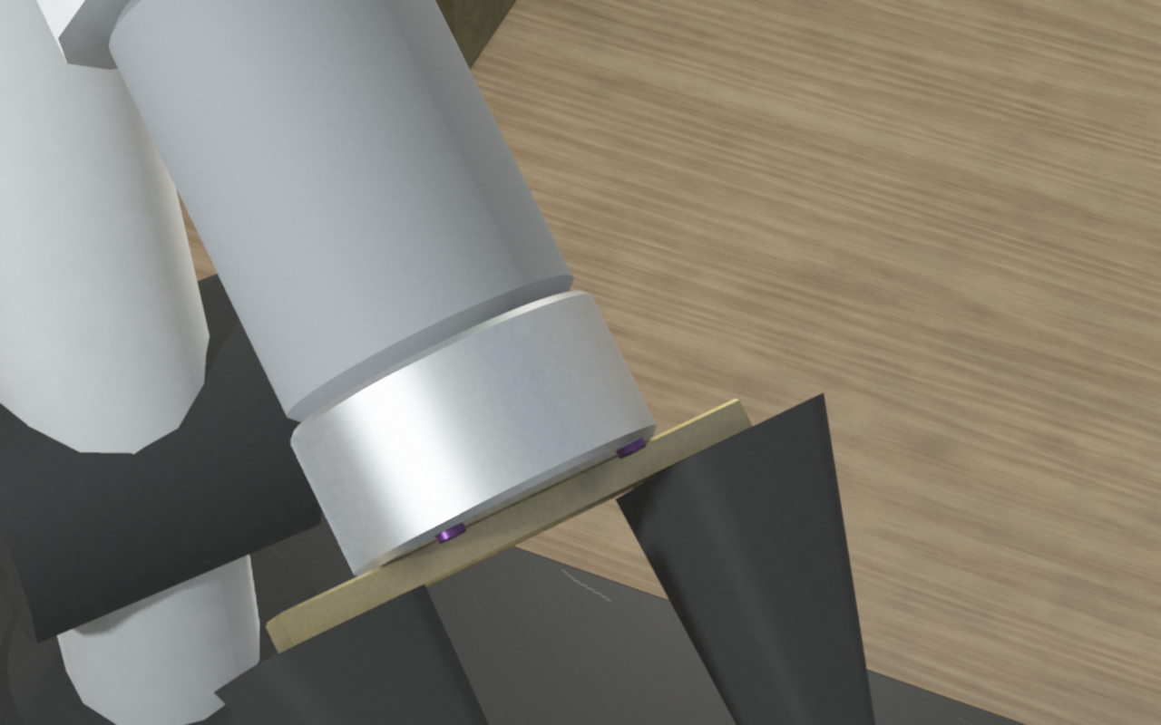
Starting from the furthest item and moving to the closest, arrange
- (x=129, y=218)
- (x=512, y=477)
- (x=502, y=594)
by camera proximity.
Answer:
1. (x=502, y=594)
2. (x=129, y=218)
3. (x=512, y=477)

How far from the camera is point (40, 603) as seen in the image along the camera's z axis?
0.71m

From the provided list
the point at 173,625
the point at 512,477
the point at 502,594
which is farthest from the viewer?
the point at 502,594

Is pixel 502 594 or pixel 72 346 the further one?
pixel 502 594

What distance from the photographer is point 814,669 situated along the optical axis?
387mm

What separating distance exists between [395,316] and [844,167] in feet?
6.15

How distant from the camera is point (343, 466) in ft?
1.22

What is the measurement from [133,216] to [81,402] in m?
0.06

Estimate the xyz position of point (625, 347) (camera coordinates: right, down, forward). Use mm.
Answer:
(39, -13, 2064)

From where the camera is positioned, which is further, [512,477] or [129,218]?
[129,218]

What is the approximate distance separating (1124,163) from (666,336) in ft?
1.60

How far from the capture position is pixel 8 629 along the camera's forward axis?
0.84 meters

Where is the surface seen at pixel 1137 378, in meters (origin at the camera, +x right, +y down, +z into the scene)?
(0.480, 0.014, 2.051)

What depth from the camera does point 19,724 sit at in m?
0.81

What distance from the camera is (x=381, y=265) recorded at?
36.8cm

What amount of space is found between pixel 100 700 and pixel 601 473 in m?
0.46

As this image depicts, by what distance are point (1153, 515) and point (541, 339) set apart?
5.439ft

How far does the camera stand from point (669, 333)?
2076 millimetres

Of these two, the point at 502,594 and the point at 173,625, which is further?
the point at 502,594

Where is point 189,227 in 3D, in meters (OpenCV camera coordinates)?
(-0.353, -0.121, 2.149)

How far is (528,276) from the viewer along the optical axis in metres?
0.38

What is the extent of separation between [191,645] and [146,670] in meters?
0.02

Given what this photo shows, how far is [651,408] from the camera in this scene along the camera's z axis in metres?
2.02
